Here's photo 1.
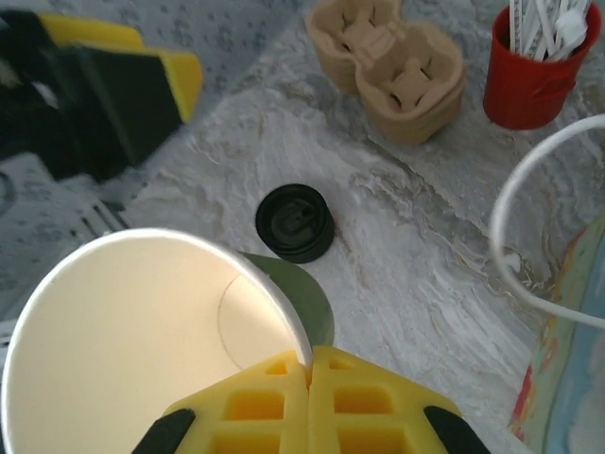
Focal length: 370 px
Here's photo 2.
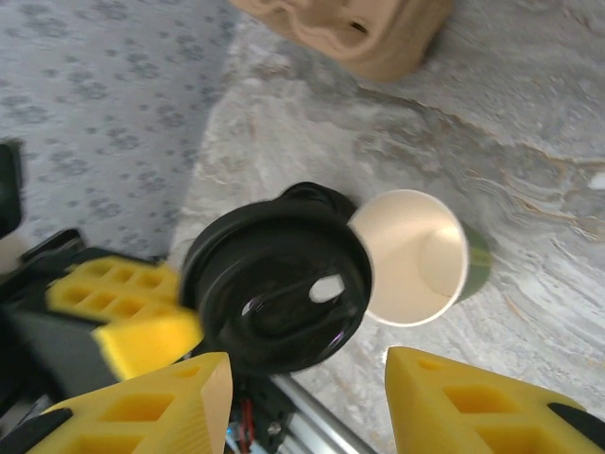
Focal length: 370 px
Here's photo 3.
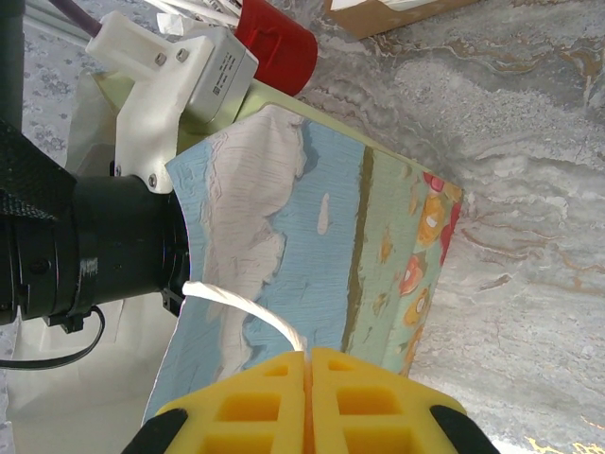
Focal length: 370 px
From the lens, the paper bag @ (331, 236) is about 0.18 metres away.
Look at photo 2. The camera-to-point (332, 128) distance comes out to 0.43 metres.
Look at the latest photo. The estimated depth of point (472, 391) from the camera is 0.29 metres.
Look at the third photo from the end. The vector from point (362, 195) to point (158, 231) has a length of 0.43 metres.
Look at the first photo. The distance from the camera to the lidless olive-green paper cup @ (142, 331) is 0.13 metres.
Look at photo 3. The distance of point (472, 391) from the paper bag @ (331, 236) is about 0.21 metres.
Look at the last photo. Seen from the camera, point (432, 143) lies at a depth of 0.34 metres.
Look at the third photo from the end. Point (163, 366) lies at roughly 0.14 metres from the camera.
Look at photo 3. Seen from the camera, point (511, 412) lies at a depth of 0.27 metres.
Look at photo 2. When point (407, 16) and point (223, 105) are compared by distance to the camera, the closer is point (407, 16).
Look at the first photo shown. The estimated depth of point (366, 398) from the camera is 0.07 metres.
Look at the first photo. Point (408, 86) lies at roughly 0.45 metres from the camera.
